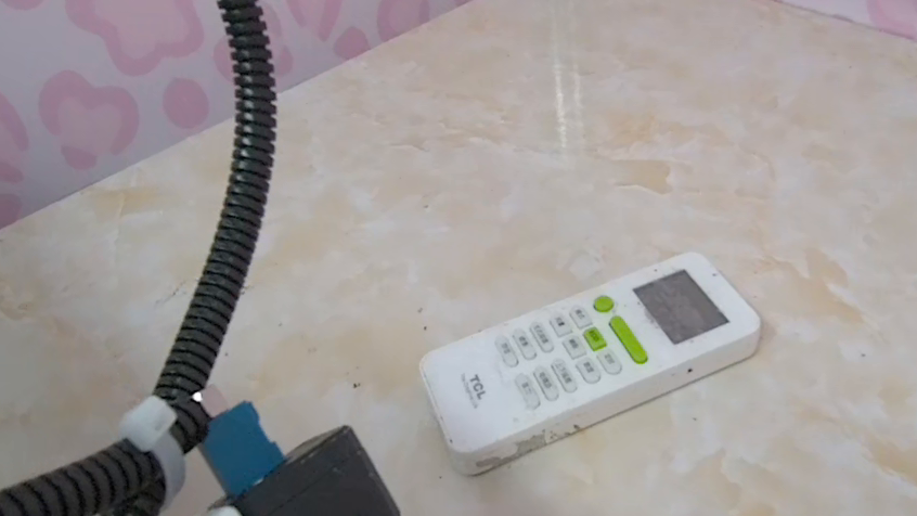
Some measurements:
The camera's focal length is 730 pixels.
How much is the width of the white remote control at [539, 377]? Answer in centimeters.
5.5
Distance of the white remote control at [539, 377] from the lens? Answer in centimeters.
29.7
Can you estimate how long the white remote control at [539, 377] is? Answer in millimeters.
139
